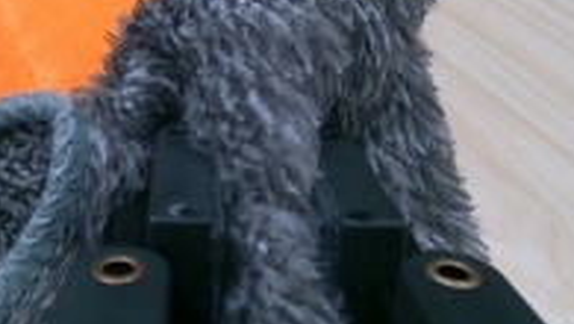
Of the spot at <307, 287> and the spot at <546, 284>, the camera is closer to the spot at <307, 287>.
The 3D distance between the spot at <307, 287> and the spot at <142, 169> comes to 1.1 inches.
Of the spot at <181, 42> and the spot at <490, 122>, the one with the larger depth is the spot at <490, 122>.
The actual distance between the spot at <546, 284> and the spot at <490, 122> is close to 3.0 inches.
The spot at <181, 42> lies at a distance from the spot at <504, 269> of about 6.7 inches.
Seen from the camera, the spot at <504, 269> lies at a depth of 8.9 inches.
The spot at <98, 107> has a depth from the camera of 3.6 inches.
